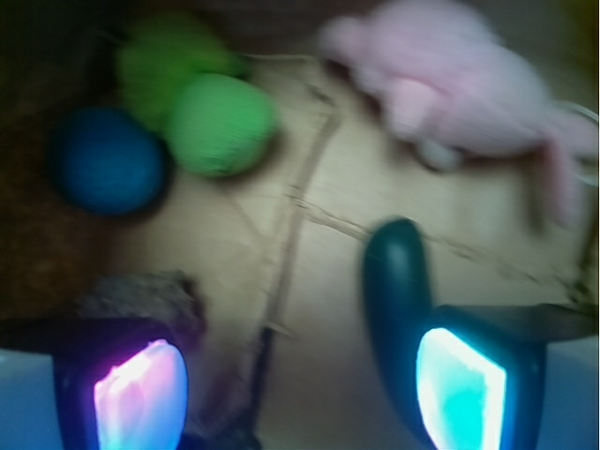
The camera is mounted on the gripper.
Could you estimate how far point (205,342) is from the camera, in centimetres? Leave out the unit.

12.2

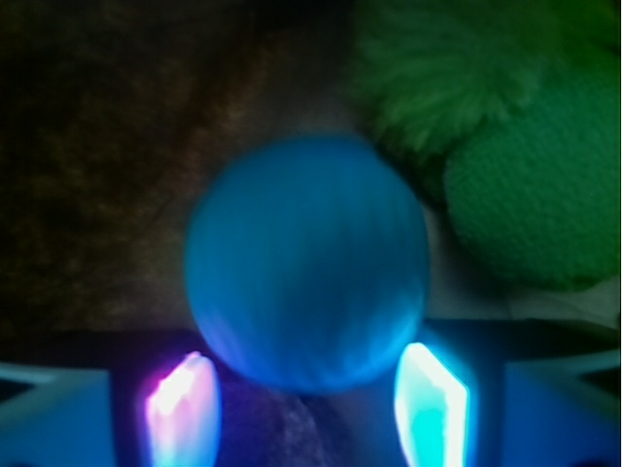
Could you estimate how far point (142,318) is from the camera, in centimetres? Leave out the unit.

6.8

